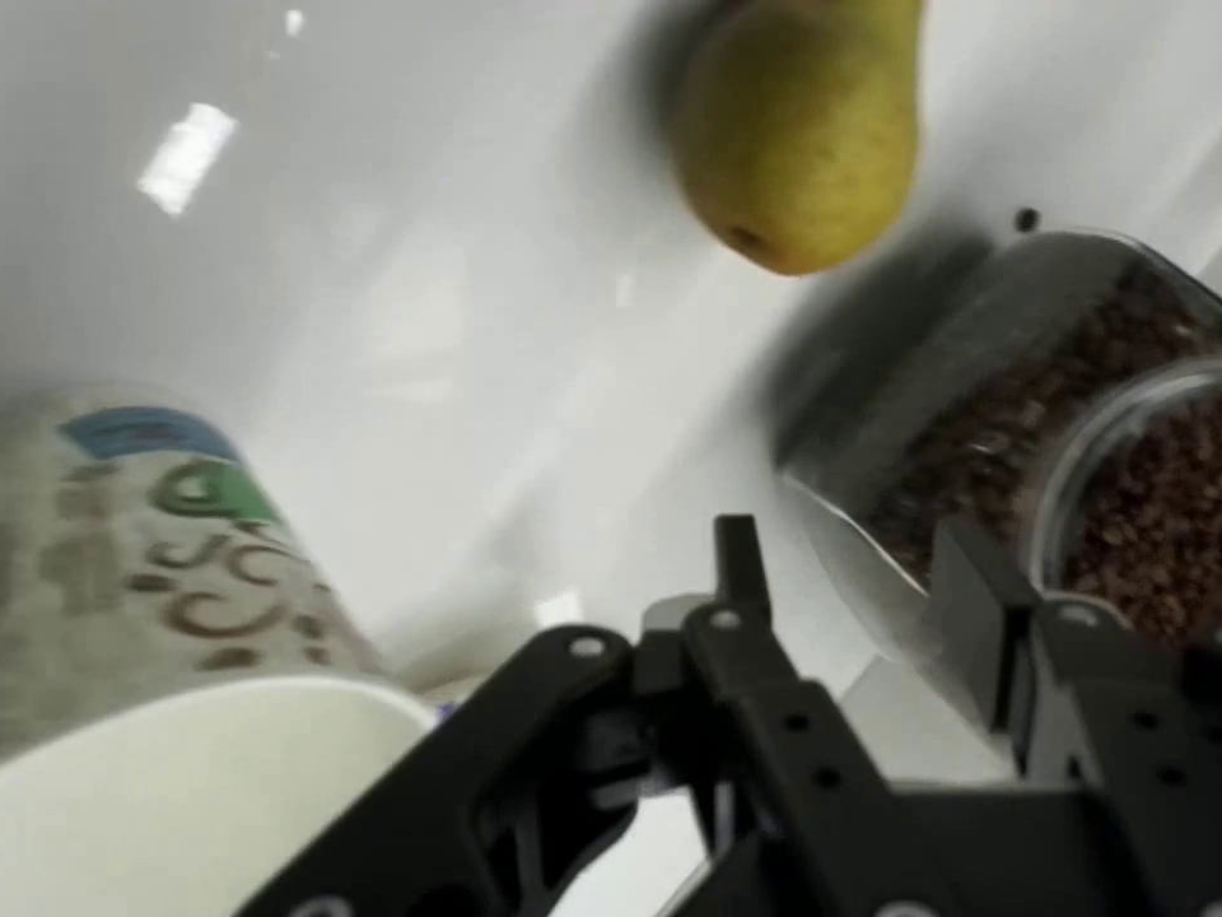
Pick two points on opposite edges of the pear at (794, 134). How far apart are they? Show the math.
Physical size: about 6.1 cm
Edges: (672, 130), (916, 139)
Size in pixels = sqrt((916 - 672)^2 + (139 - 130)^2) = 244 px
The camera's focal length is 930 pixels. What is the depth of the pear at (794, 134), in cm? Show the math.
Depth = focal length * physical size / size in pixels = 930 * 6.1 / 244 = 23.2 cm
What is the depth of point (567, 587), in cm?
34.7
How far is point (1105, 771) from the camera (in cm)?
9.1
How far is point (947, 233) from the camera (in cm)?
35.5
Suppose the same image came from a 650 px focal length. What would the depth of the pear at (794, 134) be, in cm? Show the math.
Depth = focal length * physical size / size in pixels = 650 * 6.1 / 244 = 16.2 cm
